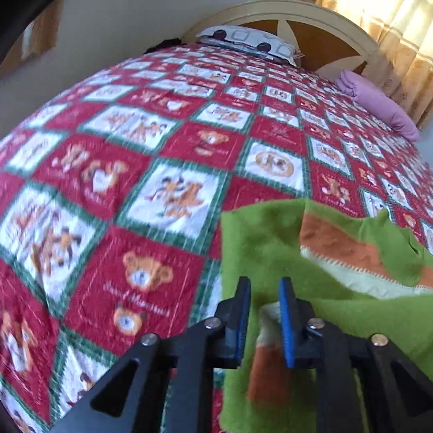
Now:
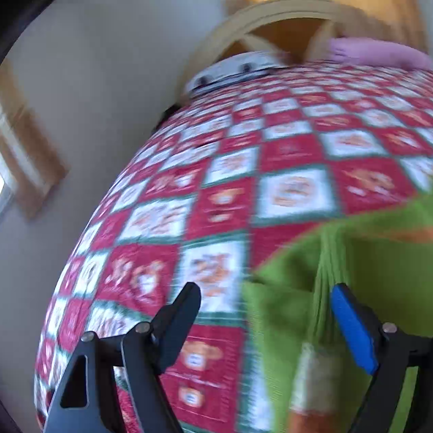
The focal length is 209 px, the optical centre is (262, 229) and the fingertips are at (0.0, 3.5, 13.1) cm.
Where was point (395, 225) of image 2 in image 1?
[348, 227]
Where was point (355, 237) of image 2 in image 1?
[320, 219]
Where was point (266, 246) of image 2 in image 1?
[242, 193]
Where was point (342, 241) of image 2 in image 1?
[313, 215]
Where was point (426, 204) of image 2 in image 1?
[372, 225]
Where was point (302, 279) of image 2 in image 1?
[277, 231]
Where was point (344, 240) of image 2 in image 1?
[314, 215]
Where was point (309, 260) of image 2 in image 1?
[284, 219]
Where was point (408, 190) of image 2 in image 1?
[359, 210]
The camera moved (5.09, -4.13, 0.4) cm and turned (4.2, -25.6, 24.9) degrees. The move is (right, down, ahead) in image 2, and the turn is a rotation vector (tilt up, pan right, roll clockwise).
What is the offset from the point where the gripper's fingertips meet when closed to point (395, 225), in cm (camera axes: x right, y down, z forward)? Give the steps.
In image 1: (348, 227)
Lens distortion: too large to triangulate
Depth ≈ 14.5 cm
Right of the camera ≈ 10.8 cm
Down from the camera ≈ -0.4 cm
Offset = (right, down, depth) - fingertips = (10.8, -0.4, 14.5) - (0.0, 3.5, 13.1) = (10.8, -3.9, 1.4) cm
If I closed now, would that point be between the fingertips? no
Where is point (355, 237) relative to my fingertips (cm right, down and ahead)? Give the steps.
In image 1: (320, 219)
Lens distortion: small
Without the rotation = (320, 219) rotated by (-4.2, 25.6, -24.9) degrees = (430, 180)
Shift in x = 430 - 355 = 75 px
Pixels from centre = 430 - 262 = 168 px
Depth = (focal length * move right - pixels from centre * move ahead) / shift = (209 * 5.09 - 168 * 0.4) / 75 = (1063.81 - 67.2) / 75 = 996.61 / 75 = 13.3 cm
Right of the camera ≈ 6.3 cm
Down from the camera ≈ 0.5 cm
Offset = (right, down, depth) - fingertips = (6.3, 0.5, 13.3) - (0.0, 3.5, 13.1) = (6.3, -3.0, 0.2) cm
If I closed now, would that point be between the fingertips? no
